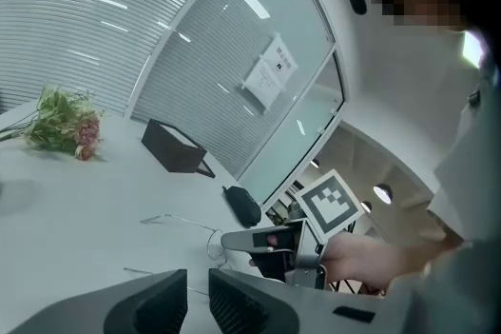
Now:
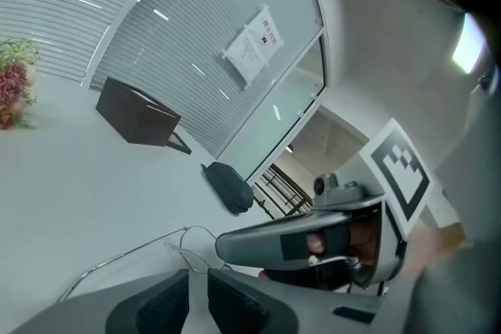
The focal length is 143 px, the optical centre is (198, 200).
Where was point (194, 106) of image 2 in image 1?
[218, 131]
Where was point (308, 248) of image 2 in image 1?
[267, 241]
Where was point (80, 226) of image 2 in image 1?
[148, 228]
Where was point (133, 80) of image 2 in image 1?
[166, 111]
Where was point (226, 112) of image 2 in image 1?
[248, 135]
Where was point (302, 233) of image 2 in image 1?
[264, 233]
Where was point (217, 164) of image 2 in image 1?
[234, 187]
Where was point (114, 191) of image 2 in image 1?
[164, 208]
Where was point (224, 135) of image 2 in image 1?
[247, 156]
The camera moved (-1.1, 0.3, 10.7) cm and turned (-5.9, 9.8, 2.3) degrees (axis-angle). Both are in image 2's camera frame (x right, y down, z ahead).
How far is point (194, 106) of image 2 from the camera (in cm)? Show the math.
Same point in image 1: (218, 131)
Lens distortion: too large to triangulate
Depth by eye ≈ 79.6 cm
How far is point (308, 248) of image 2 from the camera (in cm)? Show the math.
Same point in image 1: (267, 241)
Lens distortion: too large to triangulate
Depth by eye ≈ 7.9 cm
